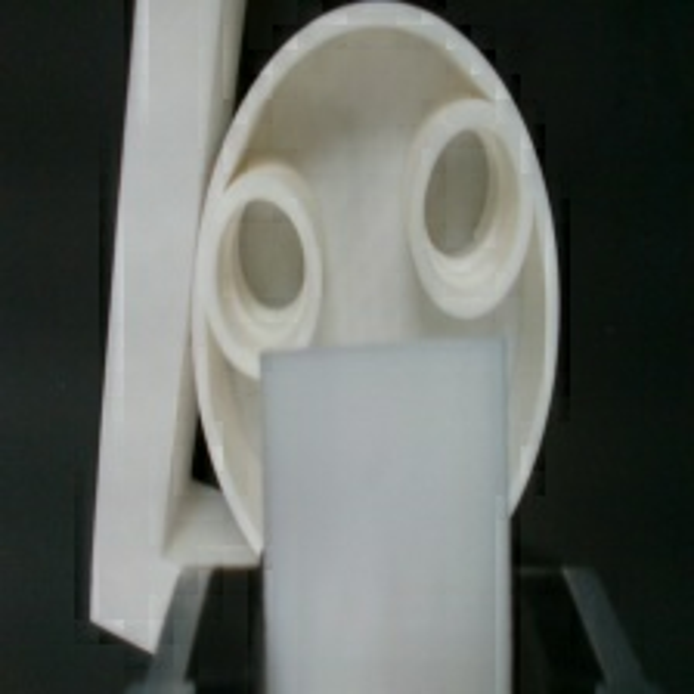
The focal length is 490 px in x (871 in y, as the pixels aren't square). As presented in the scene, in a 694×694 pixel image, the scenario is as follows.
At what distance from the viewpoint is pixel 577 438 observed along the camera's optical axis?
0.176 m

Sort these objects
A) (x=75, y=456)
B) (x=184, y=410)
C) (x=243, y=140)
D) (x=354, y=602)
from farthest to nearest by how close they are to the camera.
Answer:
(x=75, y=456), (x=184, y=410), (x=243, y=140), (x=354, y=602)

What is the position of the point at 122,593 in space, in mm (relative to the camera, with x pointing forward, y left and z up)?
(152, 71, -44)

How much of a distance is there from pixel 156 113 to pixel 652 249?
15.5 centimetres

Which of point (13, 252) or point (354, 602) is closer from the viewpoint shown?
point (354, 602)

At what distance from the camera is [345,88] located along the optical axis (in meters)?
0.142

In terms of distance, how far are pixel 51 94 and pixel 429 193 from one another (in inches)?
4.67

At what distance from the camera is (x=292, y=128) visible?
0.144m

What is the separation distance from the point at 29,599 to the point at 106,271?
0.271ft

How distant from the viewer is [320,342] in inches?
6.21

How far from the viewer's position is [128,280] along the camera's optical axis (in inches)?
5.27

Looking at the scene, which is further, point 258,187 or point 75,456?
point 75,456

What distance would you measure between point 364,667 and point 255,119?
8.7 centimetres

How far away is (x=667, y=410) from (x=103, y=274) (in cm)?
19.6

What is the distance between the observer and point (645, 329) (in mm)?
168

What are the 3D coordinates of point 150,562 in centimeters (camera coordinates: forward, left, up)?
(15.1, 6.2, -3.8)

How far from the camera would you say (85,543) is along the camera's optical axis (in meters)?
0.181

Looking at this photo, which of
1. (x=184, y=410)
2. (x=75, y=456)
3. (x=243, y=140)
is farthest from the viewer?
(x=75, y=456)

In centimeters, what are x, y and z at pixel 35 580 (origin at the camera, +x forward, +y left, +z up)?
(18.3, 11.8, -5.0)

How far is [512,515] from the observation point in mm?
181

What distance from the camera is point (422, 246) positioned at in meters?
0.132

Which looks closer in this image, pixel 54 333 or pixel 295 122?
pixel 295 122

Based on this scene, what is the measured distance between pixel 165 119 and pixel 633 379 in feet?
0.519
